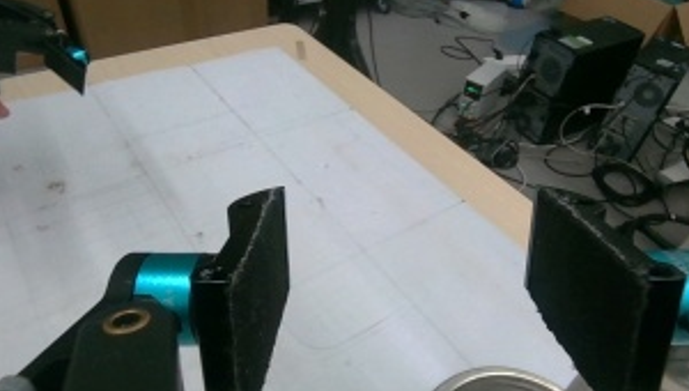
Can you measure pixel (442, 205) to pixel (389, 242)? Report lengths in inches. Looks like 3.1 in.
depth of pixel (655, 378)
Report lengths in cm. I'd estimate 7.1 cm.
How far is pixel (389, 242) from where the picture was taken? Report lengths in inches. It's roughly 18.2 in from the lens.
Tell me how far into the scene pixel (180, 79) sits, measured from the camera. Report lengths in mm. Roughly 650 mm.
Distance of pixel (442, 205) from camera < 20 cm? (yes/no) No.
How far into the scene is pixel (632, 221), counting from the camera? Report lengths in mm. Roughly 1349 mm from the viewpoint.
